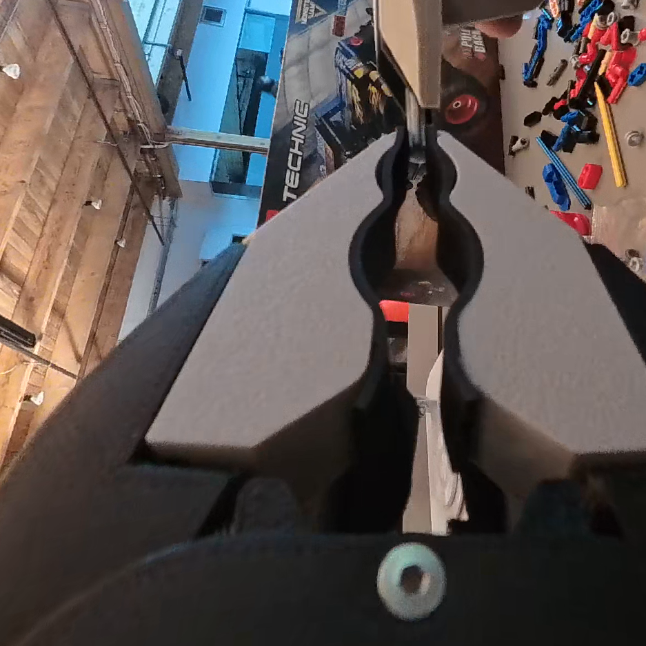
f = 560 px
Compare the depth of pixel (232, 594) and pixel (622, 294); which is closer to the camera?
pixel (232, 594)

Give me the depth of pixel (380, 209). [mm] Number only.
101

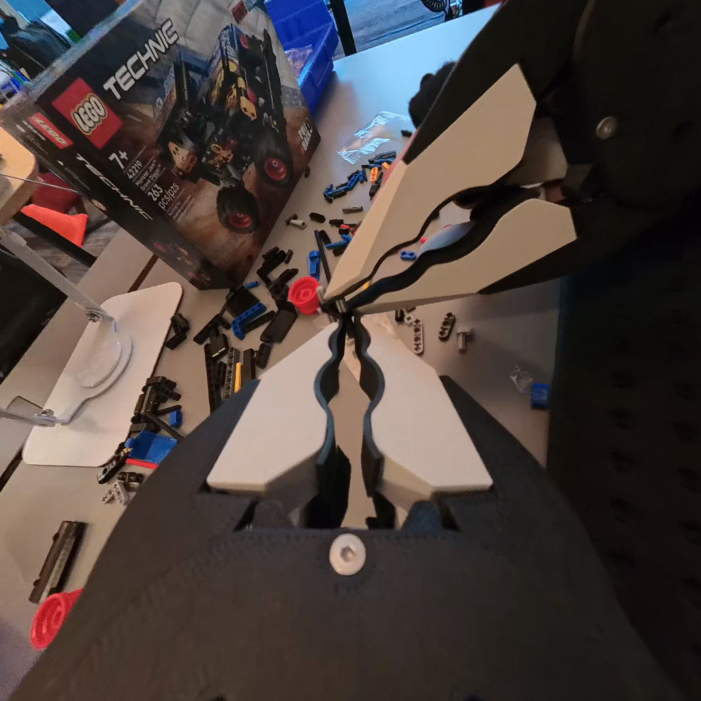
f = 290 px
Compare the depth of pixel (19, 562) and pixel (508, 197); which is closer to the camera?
pixel (508, 197)

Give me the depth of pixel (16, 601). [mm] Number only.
254

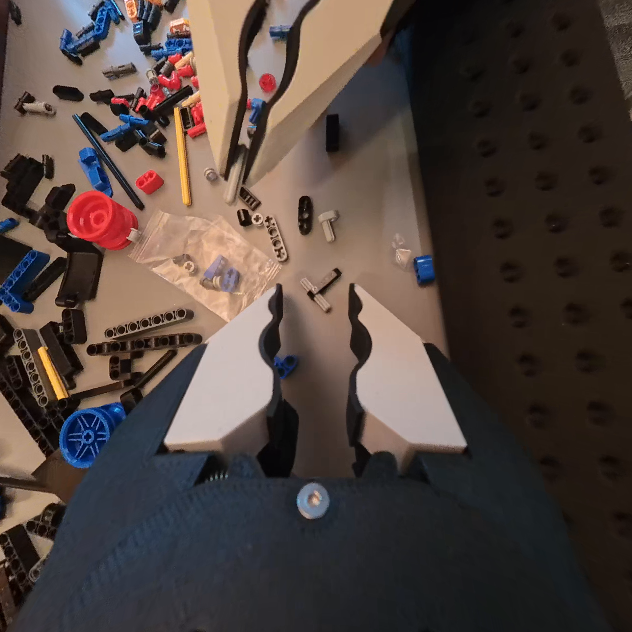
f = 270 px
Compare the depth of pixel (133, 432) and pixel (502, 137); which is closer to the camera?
pixel (133, 432)

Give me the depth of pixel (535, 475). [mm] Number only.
56

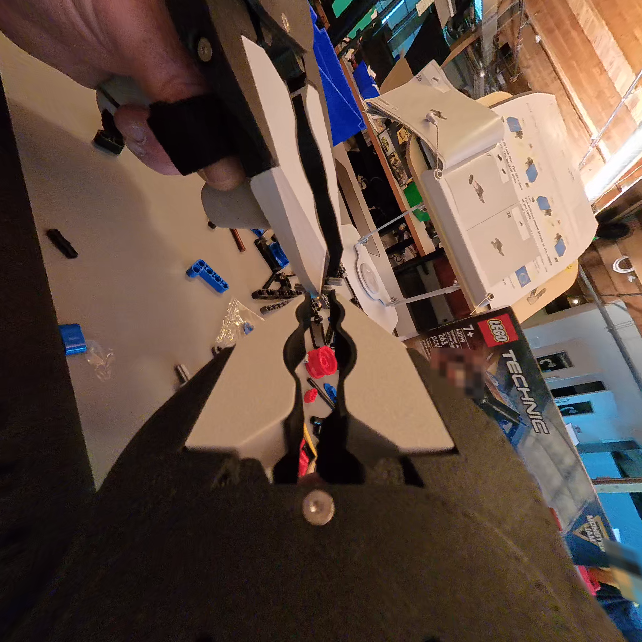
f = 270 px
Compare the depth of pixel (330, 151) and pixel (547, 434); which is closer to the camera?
pixel (330, 151)

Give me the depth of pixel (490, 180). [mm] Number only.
407

